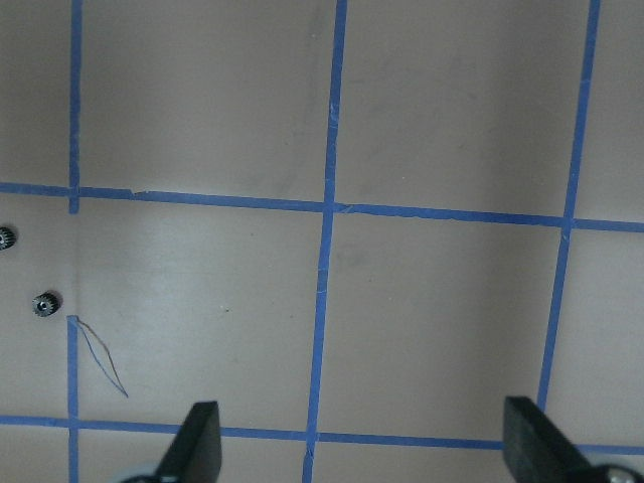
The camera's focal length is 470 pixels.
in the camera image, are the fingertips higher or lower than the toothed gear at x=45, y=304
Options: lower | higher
lower
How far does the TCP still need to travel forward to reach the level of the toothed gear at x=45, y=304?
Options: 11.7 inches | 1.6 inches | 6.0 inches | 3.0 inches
11.7 inches
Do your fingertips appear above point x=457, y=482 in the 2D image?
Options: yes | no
yes
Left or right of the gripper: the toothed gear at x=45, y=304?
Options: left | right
left
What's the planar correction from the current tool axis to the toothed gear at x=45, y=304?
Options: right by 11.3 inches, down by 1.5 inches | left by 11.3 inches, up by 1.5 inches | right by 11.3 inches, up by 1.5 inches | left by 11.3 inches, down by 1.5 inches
left by 11.3 inches, down by 1.5 inches
